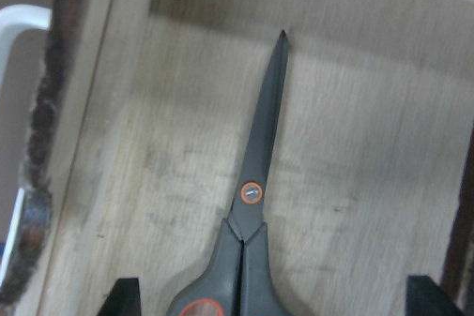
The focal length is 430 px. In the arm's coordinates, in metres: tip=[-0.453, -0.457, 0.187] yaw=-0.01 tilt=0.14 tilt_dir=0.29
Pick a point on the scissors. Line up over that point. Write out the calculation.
Scissors: pixel (235, 284)
Where the gripper would land: (247, 243)
Error right in the picture ≈ -0.007 m
Error up in the picture ≈ -0.021 m
Picture right, in the arm's axes = (cos(yaw), sin(yaw)) = (cos(-0.01), sin(-0.01)) = (1.000, -0.010)
Picture up, in the arm's axes = (-sin(yaw), cos(yaw)) = (0.010, 1.000)
Move = error right × picture right + error up × picture up = -0.007 × (1.000, -0.010) + (-0.021) × (0.010, 1.000) = (-0.007, -0.021) m
New position = tip + move = (-0.453, -0.457) + (-0.007, -0.021) = (-0.460, -0.478) m
Distance to move = √((-0.007)² + (-0.021)²) = 0.022 m
Lined up already (within 0.02 m)? 0.022 ≥ 0.02, so no
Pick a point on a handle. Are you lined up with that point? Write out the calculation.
Handle: pixel (216, 288)
Where the gripper would land: (247, 243)
Error right in the picture ≈ -0.016 m
Error up in the picture ≈ -0.022 m
Picture right, in the arm's axes = (cos(yaw), sin(yaw)) = (cos(-0.01), sin(-0.01)) = (1.000, -0.010)
Picture up, in the arm's axes = (-sin(yaw), cos(yaw)) = (0.010, 1.000)
Move = error right × picture right + error up × picture up = -0.016 × (1.000, -0.010) + (-0.022) × (0.010, 1.000) = (-0.016, -0.022) m
New position = tip + move = (-0.453, -0.457) + (-0.016, -0.022) = (-0.469, -0.479) m
Distance to move = √((-0.016)² + (-0.022)²) = 0.027 m
Lined up (within 0.02 m)? 0.027 ≥ 0.02, so no
